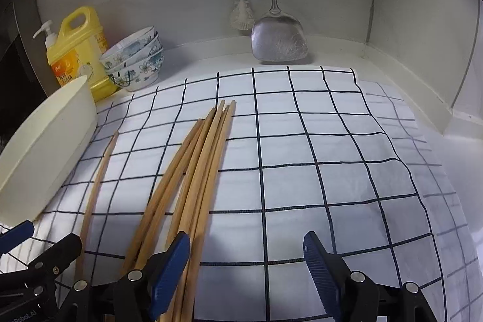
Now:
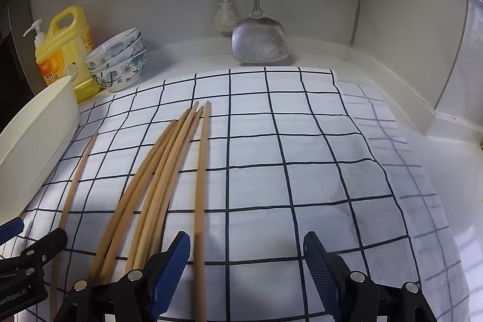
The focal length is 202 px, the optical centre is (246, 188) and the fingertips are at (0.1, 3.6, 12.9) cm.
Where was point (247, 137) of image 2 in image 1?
[277, 137]
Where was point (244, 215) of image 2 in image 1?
[281, 215]
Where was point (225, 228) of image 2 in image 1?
[262, 228]
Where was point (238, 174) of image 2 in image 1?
[272, 174]
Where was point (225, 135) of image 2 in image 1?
[255, 134]
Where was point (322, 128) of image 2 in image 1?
[348, 128]
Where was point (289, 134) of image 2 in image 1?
[317, 134]
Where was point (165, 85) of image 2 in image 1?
[186, 84]
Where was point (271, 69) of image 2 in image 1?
[294, 68]
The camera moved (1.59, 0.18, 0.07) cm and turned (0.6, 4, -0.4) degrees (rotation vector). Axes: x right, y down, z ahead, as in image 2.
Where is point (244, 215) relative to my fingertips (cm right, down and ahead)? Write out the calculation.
Match in image 1: (281, 215)
Lens distortion: small
With the camera's turn undone = (281, 215) rotated by (-0.6, -4, 0.4) degrees = (266, 217)
Disparity in x = 266 - 244 = 22 px
Pixels from centre = 266 - 246 = 20 px
Depth = (focal length × move right - pixels from centre × move ahead) / disparity = (202 × 1.59 - 20 × 0.07) / 22 = (321.18 - 1.4) / 22 = 319.78 / 22 = 14.5 cm
Right of the camera = (x - centre x) × depth / focal length = (244 - 246) × 14.5 / 202 = -0.1 cm
Down from the camera = (y - centre y) × depth / focal length = (215 - 188) × 14.5 / 202 = 1.9 cm
From the fingertips = (right, down, depth) - fingertips = (-0.1, 1.9, 14.5) - (0.1, 3.6, 12.9) = (-0.2, -1.7, 1.6) cm
Would closing now pinch that exact spot? no
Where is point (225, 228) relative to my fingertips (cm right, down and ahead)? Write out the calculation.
Match in image 1: (262, 228)
Lens distortion: small
With the camera's turn undone = (262, 228) rotated by (-0.6, -4, 0.4) degrees = (248, 230)
Disparity in x = 248 - 225 = 23 px
Pixels from centre = 248 - 246 = 2 px
Depth = (focal length × move right - pixels from centre × move ahead) / disparity = (202 × 1.59 - 2 × 0.07) / 23 = (321.18 - 0.14) / 23 = 321.04 / 23 = 14.0 cm
Right of the camera = (x - centre x) × depth / focal length = (225 - 246) × 14.0 / 202 = -1.5 cm
Down from the camera = (y - centre y) × depth / focal length = (228 - 188) × 14.0 / 202 = 2.8 cm
From the fingertips = (right, down, depth) - fingertips = (-1.5, 2.8, 14.0) - (0.1, 3.6, 12.9) = (-1.6, -0.8, 1.1) cm
Would closing now pinch that exact spot? maybe
